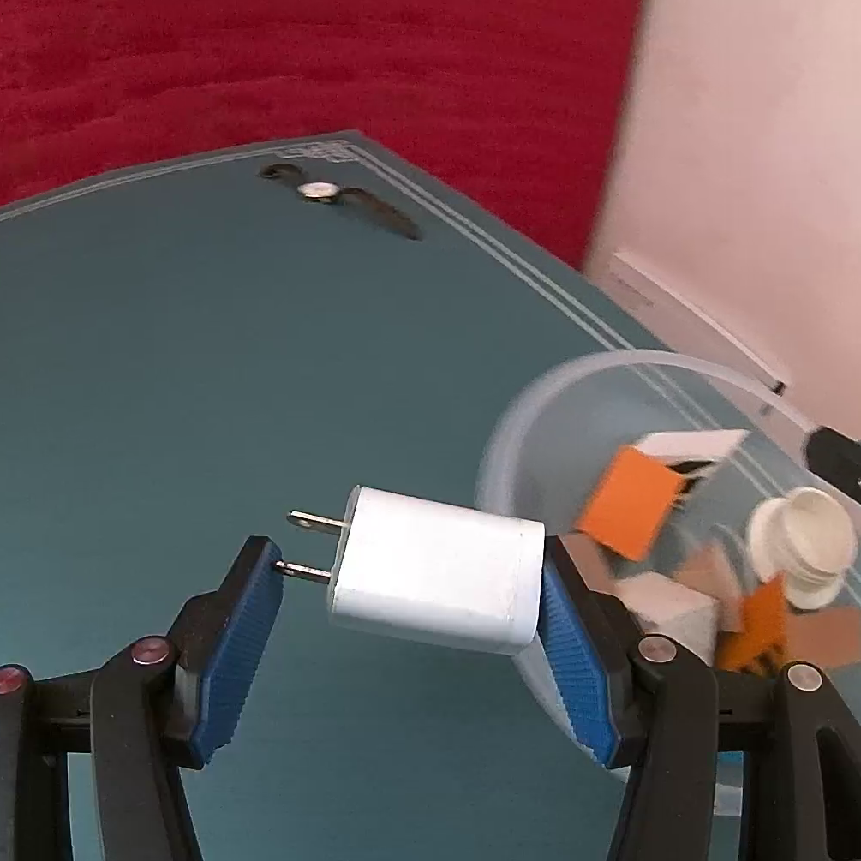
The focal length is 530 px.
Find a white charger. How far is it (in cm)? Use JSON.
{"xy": [421, 570], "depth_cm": 10.0}
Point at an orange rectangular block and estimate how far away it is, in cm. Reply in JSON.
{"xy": [636, 493], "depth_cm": 19.6}
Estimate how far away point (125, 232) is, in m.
0.363
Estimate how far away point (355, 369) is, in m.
0.274
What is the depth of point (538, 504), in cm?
21.2
